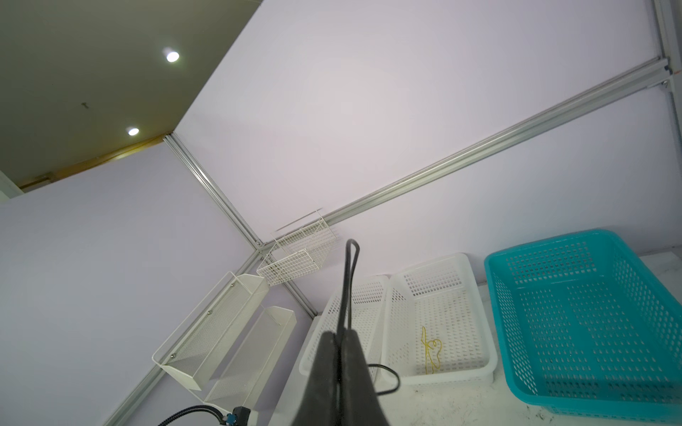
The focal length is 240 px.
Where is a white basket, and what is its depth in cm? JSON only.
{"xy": [434, 298], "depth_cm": 79.2}
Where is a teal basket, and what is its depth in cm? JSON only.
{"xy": [588, 317], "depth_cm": 52.0}
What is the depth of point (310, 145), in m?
0.729
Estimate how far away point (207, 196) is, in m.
0.954
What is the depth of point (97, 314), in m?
0.620
